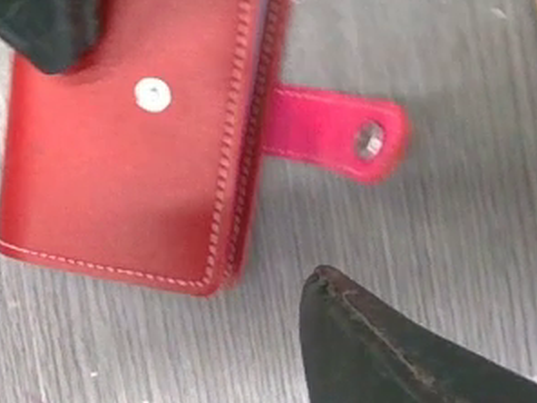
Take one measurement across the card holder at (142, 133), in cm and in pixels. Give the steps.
Actual size ≈ 10.9 cm
Edges: (11, 80), (405, 117)
Apparent size = √((405 - 11)² + (117 - 80)²) = 396 px
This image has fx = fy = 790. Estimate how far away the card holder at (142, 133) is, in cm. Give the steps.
Distance = focal length · actual size / apparent size = 790 · 10.9 / 396 = 21.7 cm
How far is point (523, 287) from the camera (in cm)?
22.3
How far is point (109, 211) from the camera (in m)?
0.219
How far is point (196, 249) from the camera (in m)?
0.214
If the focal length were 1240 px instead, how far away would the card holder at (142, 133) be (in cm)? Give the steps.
Distance = focal length · actual size / apparent size = 1240 · 10.9 / 396 = 34.1 cm
